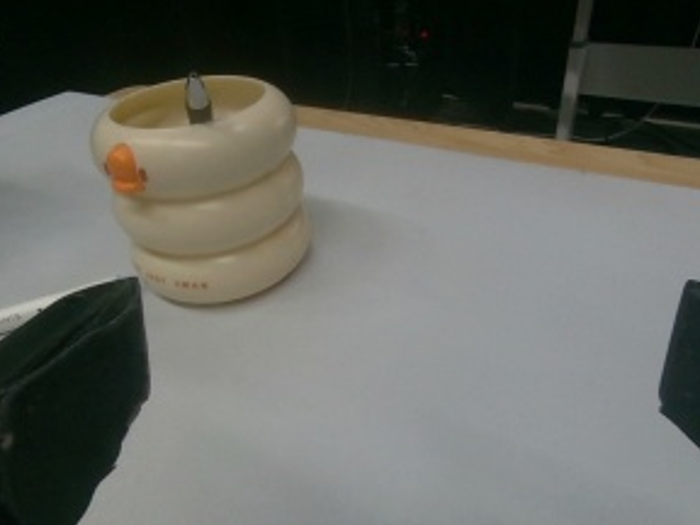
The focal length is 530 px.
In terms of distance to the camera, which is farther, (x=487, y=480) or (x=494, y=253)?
(x=494, y=253)

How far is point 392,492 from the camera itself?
193 millimetres

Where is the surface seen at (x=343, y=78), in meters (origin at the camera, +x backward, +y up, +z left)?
(-1.575, 0.545, 0.018)

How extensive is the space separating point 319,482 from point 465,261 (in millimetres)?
158

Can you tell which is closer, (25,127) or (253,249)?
(253,249)

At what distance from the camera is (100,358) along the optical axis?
6.9cm

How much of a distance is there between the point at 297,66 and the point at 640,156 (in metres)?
1.316

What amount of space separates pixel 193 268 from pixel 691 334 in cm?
22.7

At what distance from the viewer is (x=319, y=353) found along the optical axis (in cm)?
25.3

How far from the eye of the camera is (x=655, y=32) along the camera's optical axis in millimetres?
1561

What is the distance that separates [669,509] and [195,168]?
0.228m

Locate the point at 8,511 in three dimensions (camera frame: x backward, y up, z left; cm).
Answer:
(-5.4, -2.6, 3.6)

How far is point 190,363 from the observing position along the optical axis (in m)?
0.253

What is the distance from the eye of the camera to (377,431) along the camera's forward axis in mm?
215

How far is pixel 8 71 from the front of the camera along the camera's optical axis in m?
0.784

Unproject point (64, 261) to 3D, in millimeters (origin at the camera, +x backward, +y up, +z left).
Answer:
(-335, 1, 182)

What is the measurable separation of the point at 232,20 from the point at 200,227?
1505 millimetres

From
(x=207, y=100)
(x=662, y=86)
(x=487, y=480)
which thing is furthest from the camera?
(x=662, y=86)

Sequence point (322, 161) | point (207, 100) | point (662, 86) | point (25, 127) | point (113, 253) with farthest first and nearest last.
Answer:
point (662, 86) → point (25, 127) → point (322, 161) → point (113, 253) → point (207, 100)

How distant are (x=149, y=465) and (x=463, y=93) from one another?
192.2 centimetres

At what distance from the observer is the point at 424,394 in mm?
228

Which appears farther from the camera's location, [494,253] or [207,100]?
[494,253]

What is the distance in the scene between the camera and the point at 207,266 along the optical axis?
0.875 ft
